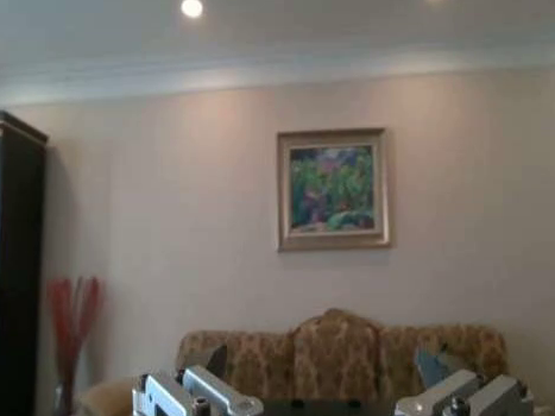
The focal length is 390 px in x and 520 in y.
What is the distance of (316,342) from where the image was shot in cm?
239.4

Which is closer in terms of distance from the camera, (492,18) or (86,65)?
(492,18)

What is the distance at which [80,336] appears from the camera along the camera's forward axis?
273.0 cm

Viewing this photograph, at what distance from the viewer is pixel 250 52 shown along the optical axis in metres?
2.975

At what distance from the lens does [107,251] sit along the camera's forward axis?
2.949 metres

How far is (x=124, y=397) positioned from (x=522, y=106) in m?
3.059

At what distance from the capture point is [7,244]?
2.693m

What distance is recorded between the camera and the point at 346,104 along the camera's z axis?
2.897m

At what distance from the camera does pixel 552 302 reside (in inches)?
98.25

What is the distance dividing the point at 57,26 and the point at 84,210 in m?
0.987

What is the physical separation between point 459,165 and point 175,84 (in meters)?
2.183

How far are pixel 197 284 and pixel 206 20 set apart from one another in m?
1.380

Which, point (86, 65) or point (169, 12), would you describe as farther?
point (86, 65)

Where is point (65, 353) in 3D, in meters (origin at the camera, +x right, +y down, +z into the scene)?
(-1.434, 0.743, 2.663)

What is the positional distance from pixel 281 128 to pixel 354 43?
72.2 cm

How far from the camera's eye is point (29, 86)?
3.246 meters

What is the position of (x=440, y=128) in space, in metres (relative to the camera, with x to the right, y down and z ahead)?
(1.190, -0.433, 2.780)

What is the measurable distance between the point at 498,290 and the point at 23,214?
11.019 ft

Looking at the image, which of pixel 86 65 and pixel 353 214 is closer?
pixel 353 214

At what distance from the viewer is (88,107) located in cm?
315.5

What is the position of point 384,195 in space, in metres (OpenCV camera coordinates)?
(0.765, -0.067, 2.730)
